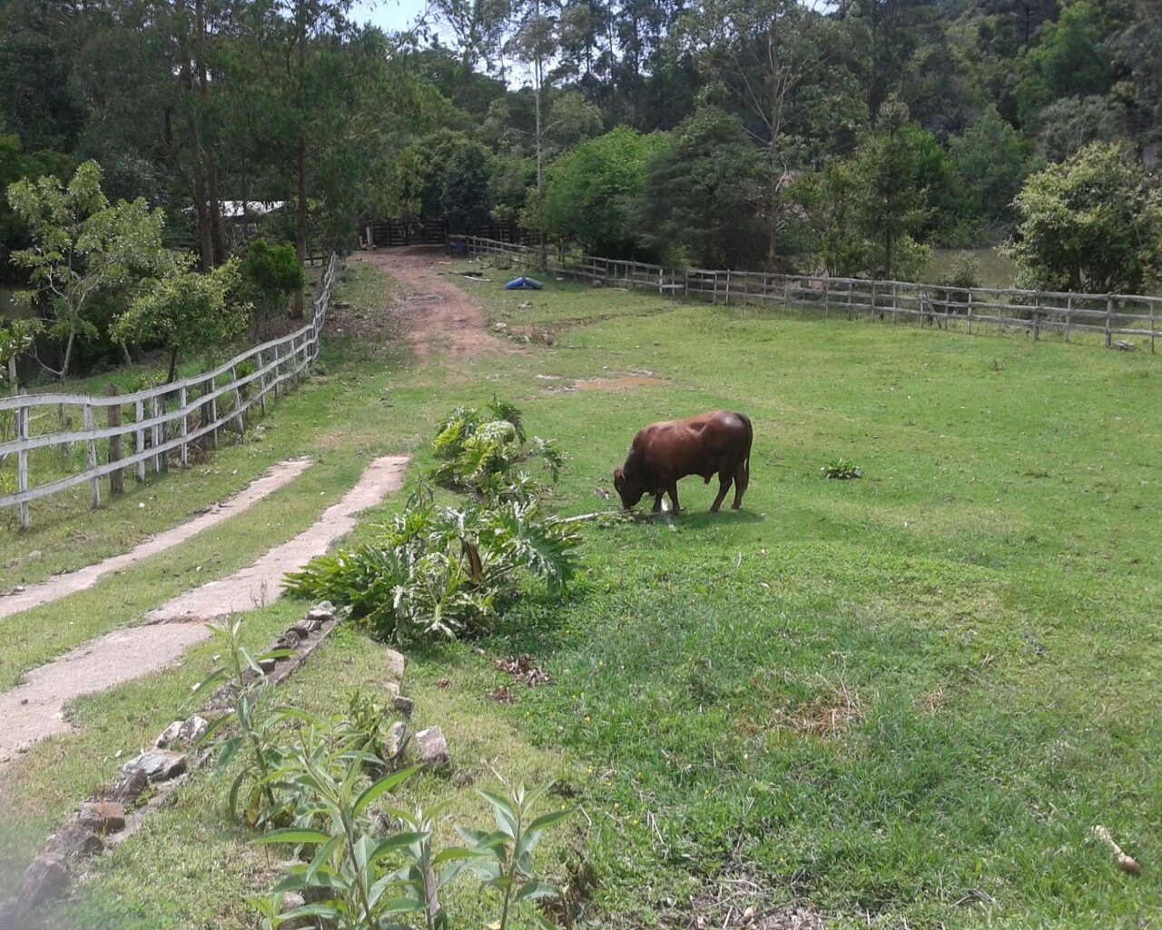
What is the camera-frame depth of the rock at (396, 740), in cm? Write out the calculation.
Edge pixels: (404, 721), (389, 759)
Real size across the line of sight ≈ 20.1 cm
Size in pixels = √((404 - 389)² + (759 - 721)²) = 41 px
Focal length ≈ 1020 px
Distance from the camera = focal length · real size / size in pixels = 1020 · 20.1 / 41 = 500.0 cm
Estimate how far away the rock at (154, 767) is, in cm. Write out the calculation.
Edge pixels: (128, 761), (185, 770)
Real size across the line of sight ≈ 26.2 cm
Size in pixels = √((185 - 128)² + (770 - 761)²) = 58 px
Distance from the camera = focal length · real size / size in pixels = 1020 · 26.2 / 58 = 460.8 cm
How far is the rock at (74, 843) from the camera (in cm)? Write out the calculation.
Edge pixels: (46, 840), (103, 841)
Real size across the line of sight ≈ 21.3 cm
Size in pixels = √((103 - 46)² + (841 - 840)²) = 57 px
Distance from the camera = focal length · real size / size in pixels = 1020 · 21.3 / 57 = 381.2 cm
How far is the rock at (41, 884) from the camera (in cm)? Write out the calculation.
Edge pixels: (43, 854), (43, 904)
Real size across the line of sight ≈ 17.0 cm
Size in pixels = 904 - 854 = 50 px
Distance from the camera = focal length · real size / size in pixels = 1020 · 17.0 / 50 = 346.8 cm
